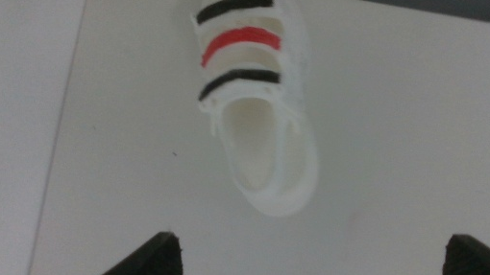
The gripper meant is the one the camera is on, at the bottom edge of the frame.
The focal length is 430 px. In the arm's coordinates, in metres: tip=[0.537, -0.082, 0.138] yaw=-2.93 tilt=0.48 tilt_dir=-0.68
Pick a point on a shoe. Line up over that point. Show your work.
Shoe: pixel (256, 92)
Where the gripper would land: (371, 209)
Gap right in the picture ≈ -0.045 m
Gap up in the picture ≈ 0.059 m
Picture right, in the arm's axes = (cos(yaw), sin(yaw)) = (cos(-2.93), sin(-2.93)) = (-0.978, -0.210)
Picture up, in the arm's axes = (-sin(yaw), cos(yaw)) = (0.210, -0.978)
Move = gap right × picture right + gap up × picture up = -0.045 × (-0.978, -0.210) + 0.059 × (0.210, -0.978) = (0.056, -0.048) m
Target = tip + move = (0.537, -0.082) + (0.056, -0.048) = (0.593, -0.130) m
Distance to move = √(0.056² + (-0.048)²) = 0.074 m
Already lined up (within 0.02 m)? 0.074 ≥ 0.02, so no
